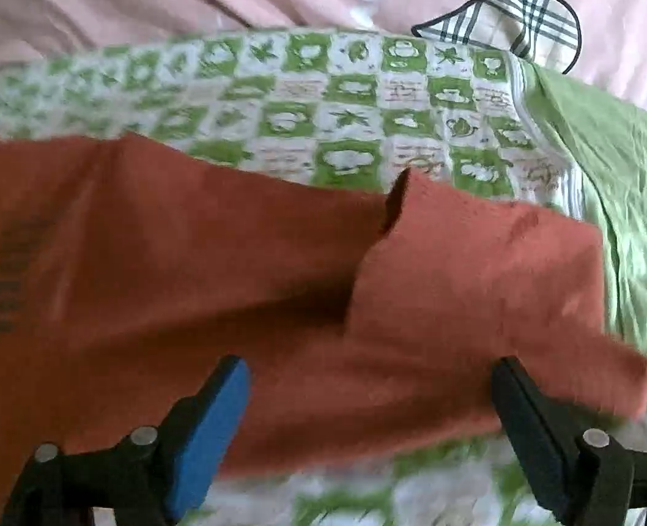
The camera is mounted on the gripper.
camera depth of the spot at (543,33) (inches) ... 11.4
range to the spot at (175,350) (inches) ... 6.1
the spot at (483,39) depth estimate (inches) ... 12.2
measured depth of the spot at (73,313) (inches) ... 6.4
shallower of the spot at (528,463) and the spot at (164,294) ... spot at (528,463)
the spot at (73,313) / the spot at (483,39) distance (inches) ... 16.2
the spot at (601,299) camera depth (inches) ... 6.2
